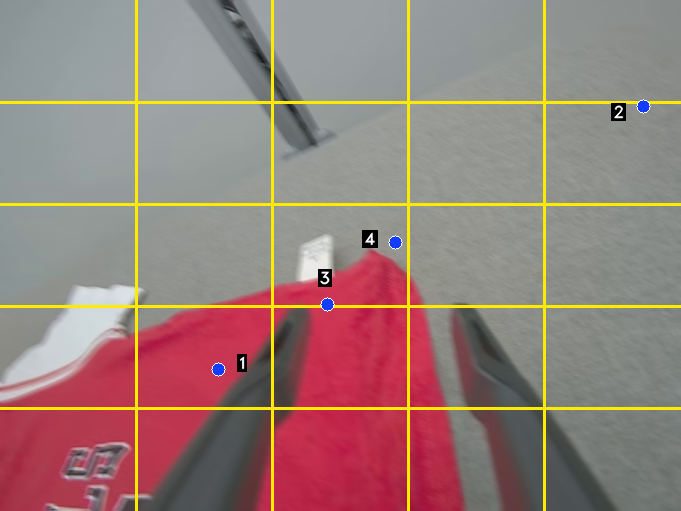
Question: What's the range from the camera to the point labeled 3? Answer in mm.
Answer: The point labeled 3 sits about 221 millimeters away.

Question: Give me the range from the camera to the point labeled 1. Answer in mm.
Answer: 239 millimeters from the camera.

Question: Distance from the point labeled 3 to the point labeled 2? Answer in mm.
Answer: Approximately 258 millimeters.

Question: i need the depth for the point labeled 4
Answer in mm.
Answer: It's about 241 millimeters away.

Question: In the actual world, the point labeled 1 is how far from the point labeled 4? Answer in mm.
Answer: The distance is about 148 millimeters.

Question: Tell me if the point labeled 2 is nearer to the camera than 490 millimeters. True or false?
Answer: true

